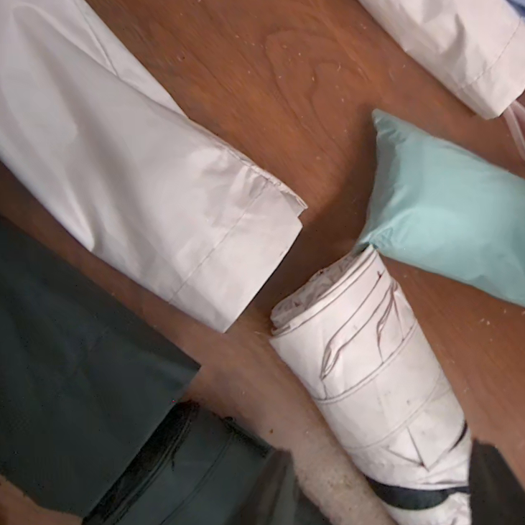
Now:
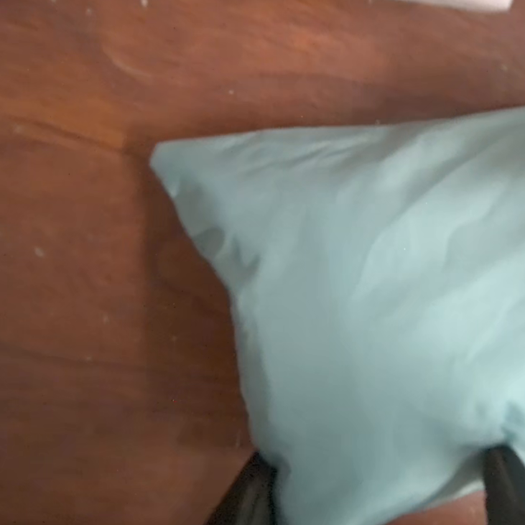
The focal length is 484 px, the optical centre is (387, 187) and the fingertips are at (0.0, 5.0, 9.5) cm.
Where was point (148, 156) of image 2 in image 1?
[370, 111]
